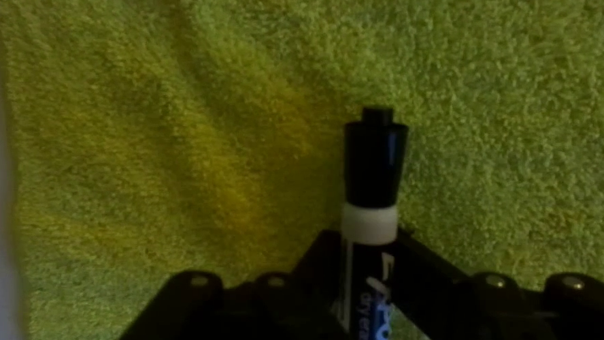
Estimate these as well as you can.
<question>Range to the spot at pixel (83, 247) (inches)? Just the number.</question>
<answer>7.7</answer>
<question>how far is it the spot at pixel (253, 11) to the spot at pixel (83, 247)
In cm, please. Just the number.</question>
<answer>11.5</answer>
